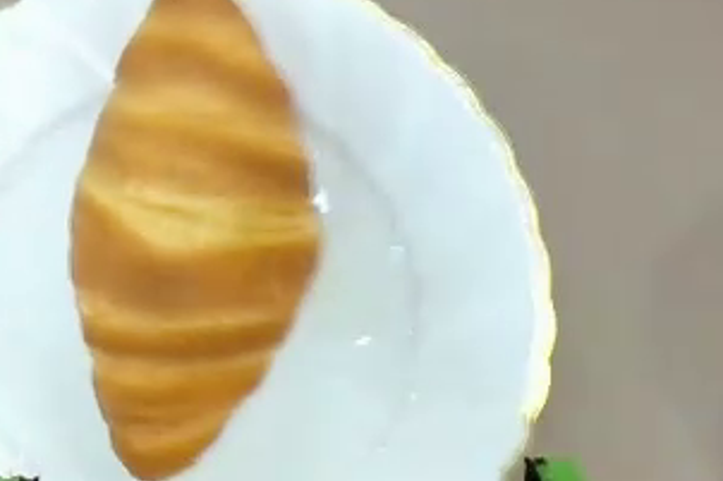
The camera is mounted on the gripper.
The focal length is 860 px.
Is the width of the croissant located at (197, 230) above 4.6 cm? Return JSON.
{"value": true}
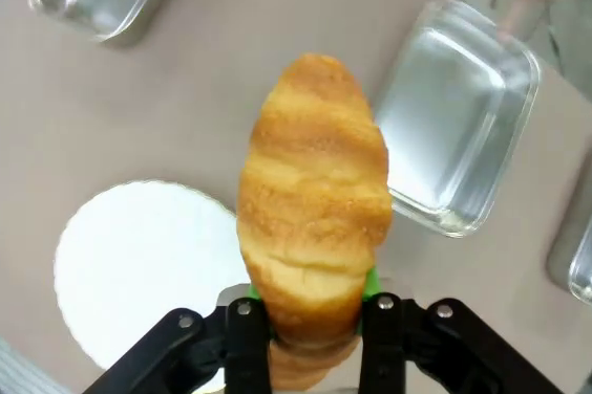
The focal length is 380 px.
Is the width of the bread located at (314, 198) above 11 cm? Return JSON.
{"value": false}
